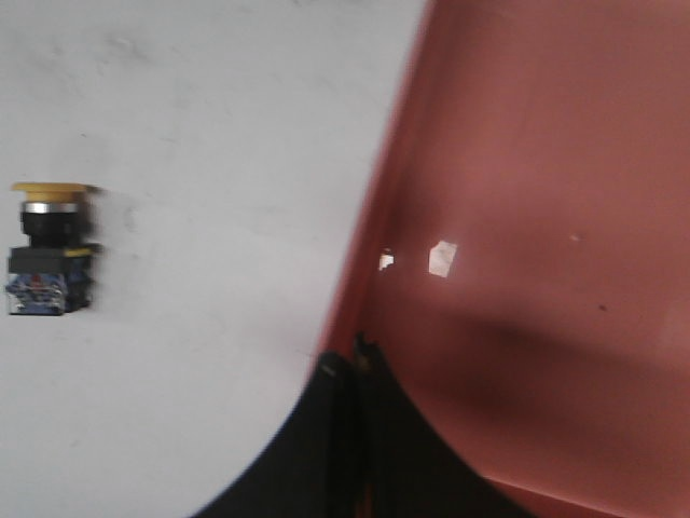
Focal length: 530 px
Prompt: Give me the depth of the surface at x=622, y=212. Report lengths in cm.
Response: 29.5

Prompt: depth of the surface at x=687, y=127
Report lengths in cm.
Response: 28.9

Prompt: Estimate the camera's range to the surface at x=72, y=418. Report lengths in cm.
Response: 33.6

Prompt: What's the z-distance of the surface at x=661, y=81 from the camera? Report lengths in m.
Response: 0.289

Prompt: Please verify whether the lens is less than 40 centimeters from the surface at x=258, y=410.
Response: yes

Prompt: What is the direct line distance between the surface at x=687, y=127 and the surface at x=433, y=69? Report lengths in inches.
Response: 5.5

